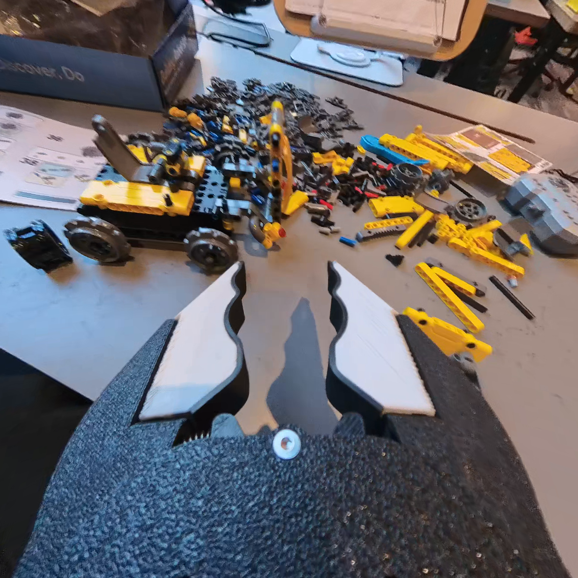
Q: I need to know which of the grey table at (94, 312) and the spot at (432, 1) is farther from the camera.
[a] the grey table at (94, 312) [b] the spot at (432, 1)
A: b
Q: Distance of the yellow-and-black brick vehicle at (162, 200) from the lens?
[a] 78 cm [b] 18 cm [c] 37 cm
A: b
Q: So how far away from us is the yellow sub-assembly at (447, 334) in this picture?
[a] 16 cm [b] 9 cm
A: a
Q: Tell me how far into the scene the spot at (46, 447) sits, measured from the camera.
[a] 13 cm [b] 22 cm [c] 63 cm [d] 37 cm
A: b
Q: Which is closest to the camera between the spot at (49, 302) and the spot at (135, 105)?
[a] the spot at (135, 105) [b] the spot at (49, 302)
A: b
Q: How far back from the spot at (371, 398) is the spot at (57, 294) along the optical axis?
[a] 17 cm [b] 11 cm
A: b
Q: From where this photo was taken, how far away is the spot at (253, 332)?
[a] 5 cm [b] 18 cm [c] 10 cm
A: b
